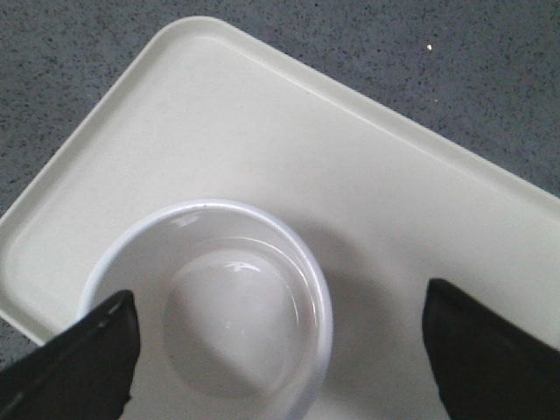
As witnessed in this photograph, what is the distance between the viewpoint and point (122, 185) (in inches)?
10.41

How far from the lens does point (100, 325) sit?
9.3 centimetres

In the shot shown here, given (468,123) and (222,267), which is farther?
(468,123)

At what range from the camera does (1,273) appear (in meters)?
0.251

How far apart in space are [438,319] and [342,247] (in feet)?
0.469

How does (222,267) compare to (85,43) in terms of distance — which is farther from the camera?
(85,43)

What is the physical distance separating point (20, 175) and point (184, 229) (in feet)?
0.478

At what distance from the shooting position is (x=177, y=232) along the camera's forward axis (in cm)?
19.1

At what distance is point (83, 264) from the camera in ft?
0.822

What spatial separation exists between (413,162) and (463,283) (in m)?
0.076

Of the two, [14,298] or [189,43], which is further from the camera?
[189,43]

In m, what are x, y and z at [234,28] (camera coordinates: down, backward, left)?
(-0.116, -0.290, 0.032)

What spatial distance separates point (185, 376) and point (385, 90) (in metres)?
0.209

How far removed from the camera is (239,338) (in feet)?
0.774

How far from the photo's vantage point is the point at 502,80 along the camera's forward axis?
0.916 ft

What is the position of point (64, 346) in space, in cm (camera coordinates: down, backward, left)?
(2.9, -8.5, 4.3)

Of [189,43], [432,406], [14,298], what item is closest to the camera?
[432,406]

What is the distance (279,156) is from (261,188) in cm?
2.4

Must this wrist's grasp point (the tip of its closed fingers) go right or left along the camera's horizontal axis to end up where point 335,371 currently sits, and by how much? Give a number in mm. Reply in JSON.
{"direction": "right", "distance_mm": 27}

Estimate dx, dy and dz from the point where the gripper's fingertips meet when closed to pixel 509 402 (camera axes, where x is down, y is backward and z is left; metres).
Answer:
(0.004, 0.040, -0.040)

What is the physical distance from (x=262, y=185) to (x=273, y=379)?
109mm

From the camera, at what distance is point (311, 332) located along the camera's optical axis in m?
0.235

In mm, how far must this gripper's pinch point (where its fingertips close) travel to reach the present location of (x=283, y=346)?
126

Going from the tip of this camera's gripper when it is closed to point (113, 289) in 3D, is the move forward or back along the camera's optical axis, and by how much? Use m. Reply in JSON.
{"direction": "forward", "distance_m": 0.055}

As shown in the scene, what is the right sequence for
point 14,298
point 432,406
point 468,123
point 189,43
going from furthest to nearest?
1. point 189,43
2. point 468,123
3. point 14,298
4. point 432,406

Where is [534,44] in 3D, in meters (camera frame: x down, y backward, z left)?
(-0.104, -0.287, -0.167)

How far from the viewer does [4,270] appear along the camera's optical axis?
0.826ft
